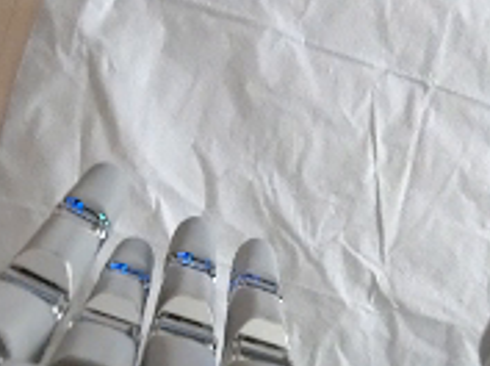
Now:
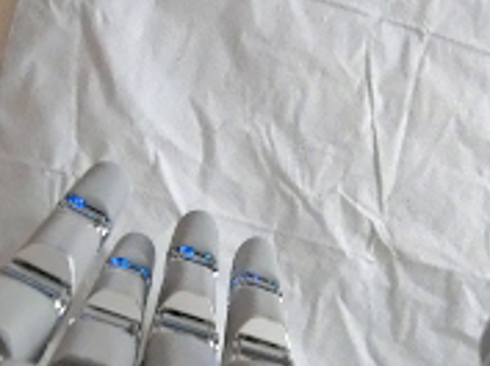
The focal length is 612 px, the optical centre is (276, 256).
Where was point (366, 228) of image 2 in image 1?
[367, 279]
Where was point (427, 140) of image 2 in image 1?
[430, 192]
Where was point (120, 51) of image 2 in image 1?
[125, 97]
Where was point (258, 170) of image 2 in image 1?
[260, 218]
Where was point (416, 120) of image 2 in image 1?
[419, 172]
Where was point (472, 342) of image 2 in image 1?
out of view
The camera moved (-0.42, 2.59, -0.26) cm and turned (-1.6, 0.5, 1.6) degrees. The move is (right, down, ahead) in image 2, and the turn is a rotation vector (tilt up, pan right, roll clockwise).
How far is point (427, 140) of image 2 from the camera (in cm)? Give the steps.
Match in image 1: (430, 192)
Lens distortion: small, but non-square pixels can throw off triangulation
Depth ≈ 59.6 cm
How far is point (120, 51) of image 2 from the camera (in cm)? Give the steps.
Match in image 1: (125, 97)
Lens distortion: small, but non-square pixels can throw off triangulation
Depth ≈ 53.6 cm
